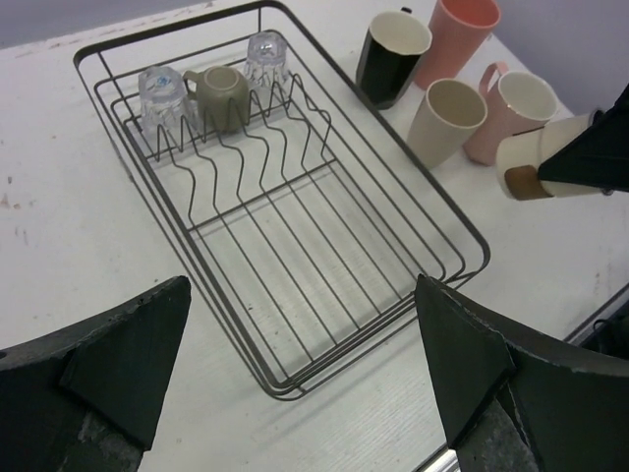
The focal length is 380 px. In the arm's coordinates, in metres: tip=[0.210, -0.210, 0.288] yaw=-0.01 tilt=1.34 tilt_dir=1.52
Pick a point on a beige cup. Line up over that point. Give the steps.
Beige cup: pixel (453, 110)
Where the gripper would land: (267, 389)
Offset right in the picture: about 0.219 m
Offset up in the picture: about 0.336 m
Picture right, in the arm's axes = (cos(yaw), sin(yaw)) = (cos(-0.01), sin(-0.01)) = (1.000, -0.010)
Picture up, in the arm's axes = (-sin(yaw), cos(yaw)) = (0.010, 1.000)
Move = offset right * picture right + offset up * picture up = 0.219 * (1.000, -0.010) + 0.336 * (0.010, 1.000) = (0.222, 0.334) m
Goal = tip + move = (0.210, -0.210) + (0.222, 0.334) = (0.432, 0.124) m
Length of the move = sqrt(0.222^2 + 0.334^2) = 0.401 m
Lined up before moving (within 0.02 m)? 0.401 >= 0.02, so no
